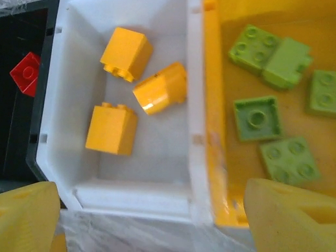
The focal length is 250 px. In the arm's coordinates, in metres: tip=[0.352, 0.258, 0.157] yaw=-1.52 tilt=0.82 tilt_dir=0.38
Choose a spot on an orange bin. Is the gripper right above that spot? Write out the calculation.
Orange bin: pixel (216, 103)
Where the gripper would land: (190, 187)
Offset right in the image ≈ 0.022 m
Offset up in the image ≈ 0.048 m
Image right, in the arm's axes = (cos(yaw), sin(yaw)) = (cos(-1.52), sin(-1.52)) = (0.051, -0.999)
Image up, in the arm's axes = (-sin(yaw), cos(yaw)) = (0.999, 0.051)
Move = offset right · image right + offset up · image up = 0.022 · (0.051, -0.999) + 0.048 · (0.999, 0.051) = (0.049, -0.020) m
Target = tip + move = (0.352, 0.258) + (0.049, -0.020) = (0.401, 0.238) m
Length of the move = √(0.049² + (-0.020)²) = 0.053 m
Lined up (within 0.02 m)? 0.053 ≥ 0.02, so no
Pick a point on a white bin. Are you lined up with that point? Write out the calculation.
White bin: pixel (135, 197)
Where the gripper would land: (190, 187)
Offset right in the image ≈ -0.046 m
Offset up in the image ≈ -0.008 m
Image right, in the arm's axes = (cos(yaw), sin(yaw)) = (cos(-1.52), sin(-1.52)) = (0.051, -0.999)
Image up, in the arm's axes = (-sin(yaw), cos(yaw)) = (0.999, 0.051)
Move = offset right · image right + offset up · image up = -0.046 · (0.051, -0.999) + (-0.008) · (0.999, 0.051) = (-0.010, 0.046) m
Target = tip + move = (0.352, 0.258) + (-0.010, 0.046) = (0.342, 0.304) m
Length of the move = √((-0.010)² + 0.046²) = 0.047 m
Lined up (within 0.02 m)? 0.047 ≥ 0.02, so no
